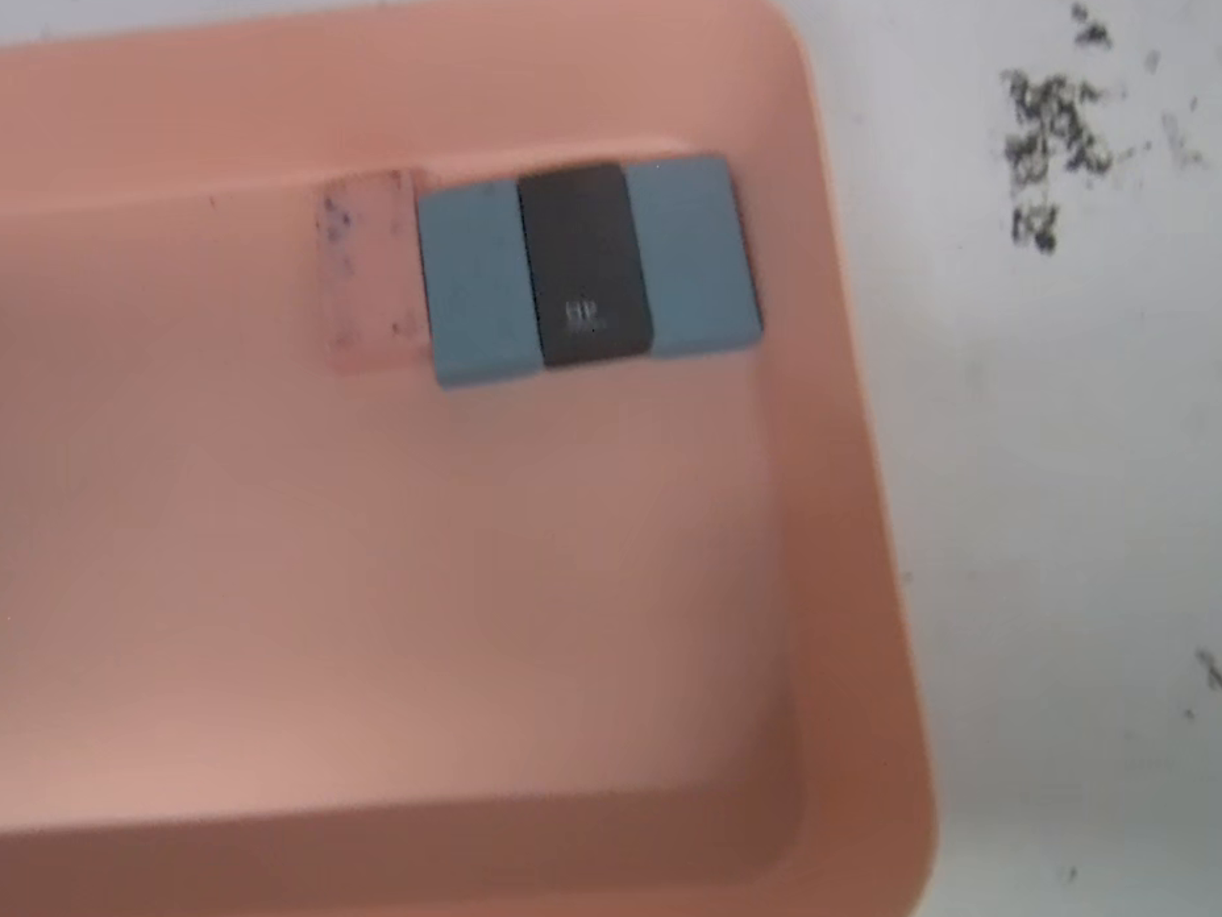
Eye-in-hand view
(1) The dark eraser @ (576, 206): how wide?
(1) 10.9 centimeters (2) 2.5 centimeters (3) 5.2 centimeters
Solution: 2
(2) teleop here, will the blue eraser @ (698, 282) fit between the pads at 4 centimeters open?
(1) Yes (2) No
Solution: 1
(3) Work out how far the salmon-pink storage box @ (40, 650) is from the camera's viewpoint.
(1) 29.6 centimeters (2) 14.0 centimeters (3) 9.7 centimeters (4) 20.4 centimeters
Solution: 4
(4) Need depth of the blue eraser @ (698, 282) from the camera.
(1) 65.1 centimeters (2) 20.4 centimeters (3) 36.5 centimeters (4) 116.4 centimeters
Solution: 2
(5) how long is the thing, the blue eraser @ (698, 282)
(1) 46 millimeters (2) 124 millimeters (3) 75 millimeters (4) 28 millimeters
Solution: 1
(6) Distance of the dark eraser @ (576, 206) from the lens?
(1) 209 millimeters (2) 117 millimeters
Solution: 1
